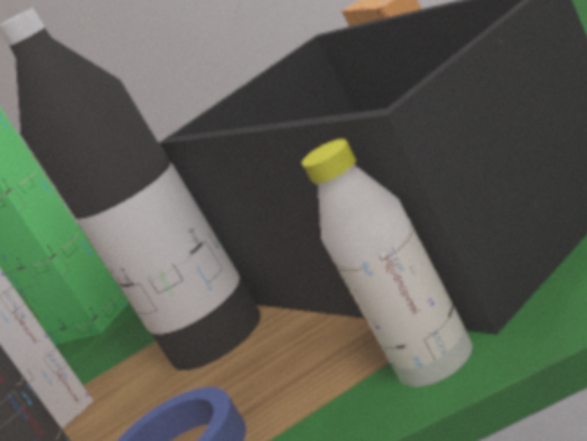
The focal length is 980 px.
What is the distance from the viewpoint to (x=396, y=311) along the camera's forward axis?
24.10 inches

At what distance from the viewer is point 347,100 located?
0.937 metres

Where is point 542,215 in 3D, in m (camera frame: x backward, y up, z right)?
(-0.668, 0.003, 0.174)

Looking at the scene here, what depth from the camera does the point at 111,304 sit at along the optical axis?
103.7cm

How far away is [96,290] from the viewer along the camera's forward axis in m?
1.026

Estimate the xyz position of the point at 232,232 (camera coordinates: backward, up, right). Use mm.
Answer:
(-832, -10, -50)

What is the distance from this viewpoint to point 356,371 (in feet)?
2.277

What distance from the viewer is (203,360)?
0.826 metres

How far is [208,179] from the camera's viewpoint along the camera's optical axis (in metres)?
0.805

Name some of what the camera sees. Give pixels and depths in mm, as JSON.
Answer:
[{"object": "bottle", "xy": [387, 270], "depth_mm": 602}]

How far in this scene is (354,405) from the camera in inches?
25.84
